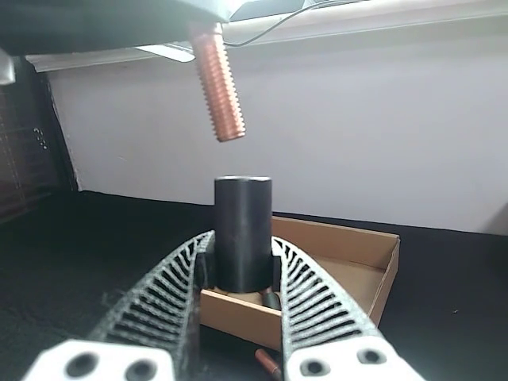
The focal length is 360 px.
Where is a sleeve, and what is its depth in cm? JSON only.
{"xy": [243, 229], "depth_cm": 11.5}
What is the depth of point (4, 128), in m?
0.683
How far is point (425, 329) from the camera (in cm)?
30.2
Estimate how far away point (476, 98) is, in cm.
40.7
